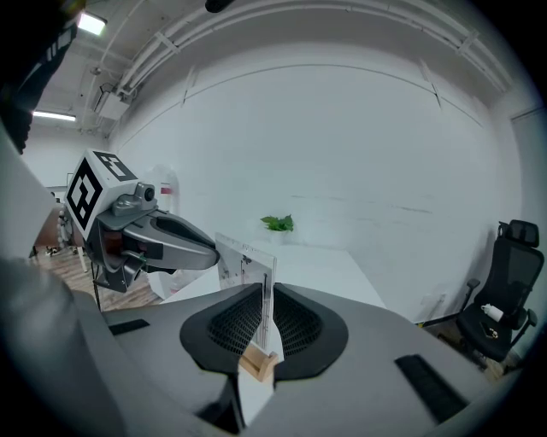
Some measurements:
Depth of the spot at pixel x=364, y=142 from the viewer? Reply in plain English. The camera's distance to the spot at pixel x=364, y=142 comes out to 60.4 cm.
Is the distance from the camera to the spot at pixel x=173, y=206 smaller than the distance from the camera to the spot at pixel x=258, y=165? no
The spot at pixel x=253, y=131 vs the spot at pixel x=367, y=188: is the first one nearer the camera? no
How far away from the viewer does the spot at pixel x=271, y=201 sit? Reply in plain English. The camera sees the spot at pixel x=271, y=201 at a depth of 80.6 cm.
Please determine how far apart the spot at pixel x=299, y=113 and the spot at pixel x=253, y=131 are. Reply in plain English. As the crow flies, the spot at pixel x=299, y=113 to the spot at pixel x=253, y=131 is 32.6 cm.
